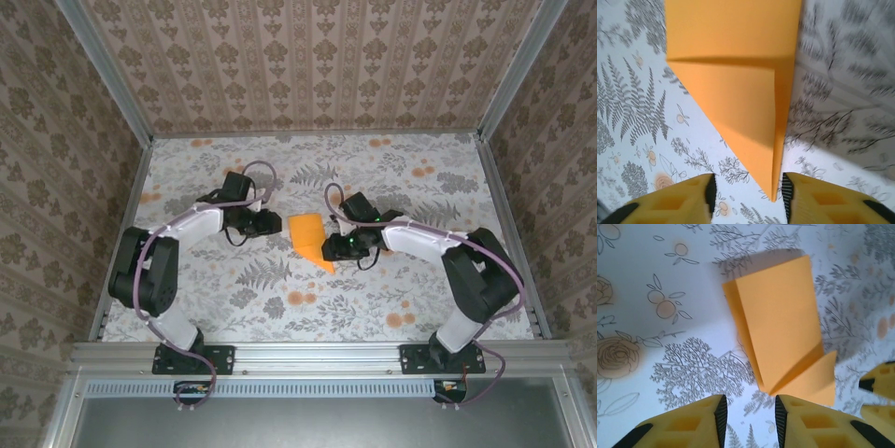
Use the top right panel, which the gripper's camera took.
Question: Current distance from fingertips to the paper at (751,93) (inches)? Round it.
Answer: About 2 inches from the paper at (751,93).

